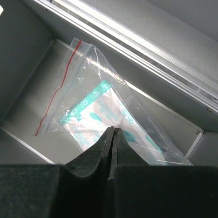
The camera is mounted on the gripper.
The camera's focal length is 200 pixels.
- distance camera point (85, 201)
(Unit: inches) Digits only.
= 2.1
- distance camera point (81, 106)
(Unit: inches) Digits only.
= 6.5
- distance camera point (188, 29)
(Unit: inches) Digits only.
= 5.6
- distance camera point (168, 112)
(Unit: inches) Digits only.
= 10.2
- distance camera point (3, 55)
(Unit: inches) Digits only.
= 8.4
